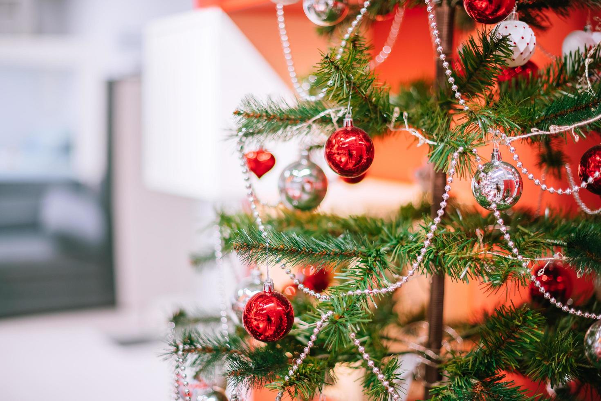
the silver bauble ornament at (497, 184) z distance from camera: 0.916 meters
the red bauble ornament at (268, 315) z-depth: 0.956 meters
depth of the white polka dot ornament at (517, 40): 0.976 meters
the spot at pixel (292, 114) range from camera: 1.038 meters
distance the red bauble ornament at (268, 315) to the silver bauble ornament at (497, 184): 0.314 meters
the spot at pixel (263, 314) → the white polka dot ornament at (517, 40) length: 0.461 meters
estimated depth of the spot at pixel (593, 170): 0.962 meters
